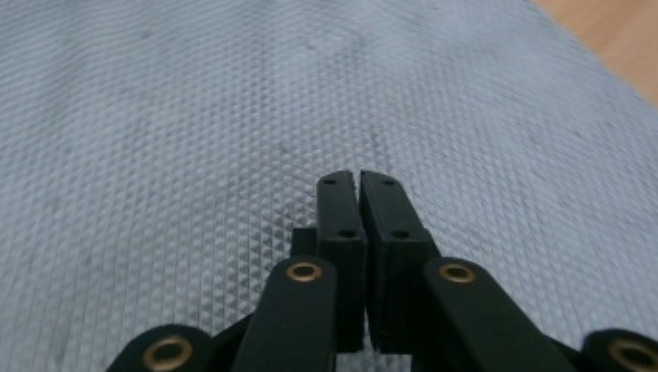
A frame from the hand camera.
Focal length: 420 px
[request] Can you tell how far the spot at pixel [119, 209] is from the camera? Measure in cm. Reply in plain English.
[reply] The photo places the spot at pixel [119, 209] at a depth of 13.6 cm.
[request] What's the camera's distance to the woven cloth seen at [146, 125]? Measure in cm. Reply in plain English.
[reply] Seen from the camera, the woven cloth seen at [146, 125] lies at a depth of 15.1 cm.
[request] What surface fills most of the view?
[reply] A grey, textured cloth-like sheet
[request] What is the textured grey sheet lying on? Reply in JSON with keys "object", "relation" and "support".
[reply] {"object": "textured grey sheet", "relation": "on", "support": "light brown wood-like surface"}
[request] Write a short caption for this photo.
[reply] A closed black gripper hovers over an empty, textured grey sheet.
[request] What depth does the camera see the spot at pixel [108, 221] at? Measure in cm. Reply in plain English.
[reply] The depth at the spot at pixel [108, 221] is 13.4 cm.
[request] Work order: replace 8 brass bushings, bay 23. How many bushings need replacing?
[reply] The work order calls for 8 brass bushings to be replaced.
[request] how far between the woven cloth seen at [146, 125] and the spot at pixel [472, 242]
Measure in cm. Reply in plain English.
[reply] The segment joining the woven cloth seen at [146, 125] and the spot at pixel [472, 242] has a length of 12.4 cm.
